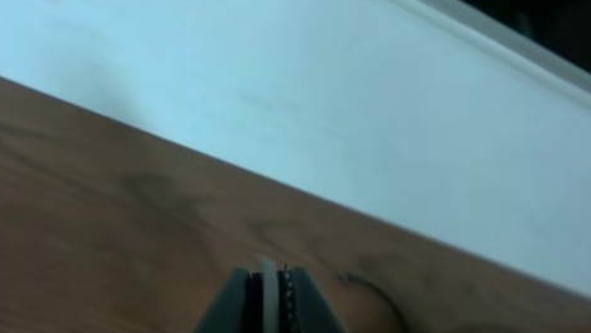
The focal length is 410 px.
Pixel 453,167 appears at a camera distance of 668 mm.
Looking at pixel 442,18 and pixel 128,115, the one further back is pixel 128,115.
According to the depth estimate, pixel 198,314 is 516 mm from the camera.
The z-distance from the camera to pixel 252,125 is 615 mm.
